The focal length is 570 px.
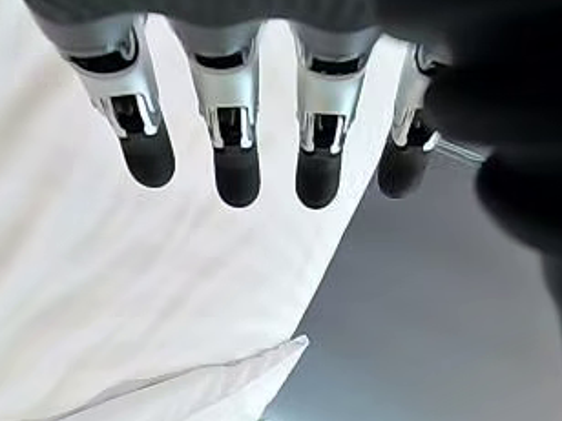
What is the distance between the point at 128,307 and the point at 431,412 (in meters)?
1.17

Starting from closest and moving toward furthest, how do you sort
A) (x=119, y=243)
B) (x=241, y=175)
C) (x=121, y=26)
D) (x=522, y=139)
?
(x=522, y=139)
(x=121, y=26)
(x=241, y=175)
(x=119, y=243)

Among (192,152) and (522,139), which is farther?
(192,152)

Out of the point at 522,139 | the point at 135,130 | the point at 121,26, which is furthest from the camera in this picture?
the point at 135,130

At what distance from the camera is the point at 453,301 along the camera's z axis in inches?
53.84

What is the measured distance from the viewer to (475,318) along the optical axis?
1351 millimetres

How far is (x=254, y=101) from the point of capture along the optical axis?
151 mm

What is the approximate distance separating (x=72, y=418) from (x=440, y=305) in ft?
3.68

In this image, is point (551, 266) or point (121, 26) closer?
point (551, 266)

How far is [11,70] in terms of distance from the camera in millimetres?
216

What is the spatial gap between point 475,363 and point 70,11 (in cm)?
140.9

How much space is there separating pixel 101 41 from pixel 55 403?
33.7cm

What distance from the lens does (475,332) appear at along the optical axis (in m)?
1.35

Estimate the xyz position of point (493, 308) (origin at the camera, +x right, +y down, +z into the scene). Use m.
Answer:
(0.518, 0.237, 1.342)

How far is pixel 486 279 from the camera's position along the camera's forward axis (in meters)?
1.35

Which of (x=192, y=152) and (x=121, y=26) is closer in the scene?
(x=121, y=26)

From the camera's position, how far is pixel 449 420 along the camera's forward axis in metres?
1.35

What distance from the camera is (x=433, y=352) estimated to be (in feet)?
4.49

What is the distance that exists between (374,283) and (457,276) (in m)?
0.20

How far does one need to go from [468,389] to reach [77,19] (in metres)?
1.42

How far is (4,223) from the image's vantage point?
0.808 ft

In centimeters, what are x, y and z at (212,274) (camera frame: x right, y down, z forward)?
(-5.7, 5.4, 48.2)

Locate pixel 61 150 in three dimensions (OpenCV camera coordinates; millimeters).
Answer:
(-91, -23, 256)
